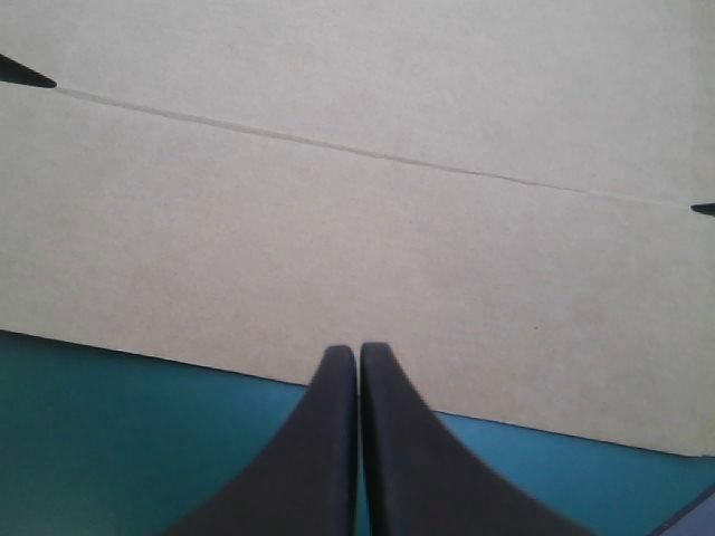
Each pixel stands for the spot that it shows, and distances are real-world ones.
Point (x=440, y=426) lies at a distance from point (x=441, y=101) of about 19.4 cm.
Between point (x=441, y=101) and point (x=187, y=475), the one that lies farther from the camera is point (x=441, y=101).
The distance separating point (x=187, y=475) and point (x=632, y=153) is roughly 22.6 cm.
The z-distance from the camera to point (x=668, y=37) is 27.2 cm.
